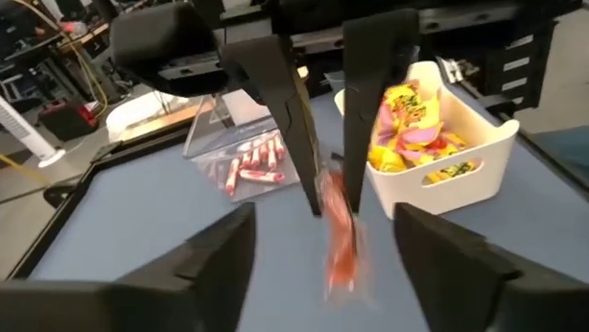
3D distance between pixel column 16, row 106 and pixel column 563, row 28	535 cm.
farther object (pixel column 91, row 150 | pixel column 54, row 192)	Pixel column 91, row 150.
pixel column 91, row 150 → pixel column 138, row 173 length	327 cm.
line length pixel column 59, row 38 to pixel column 552, row 67	503 cm.
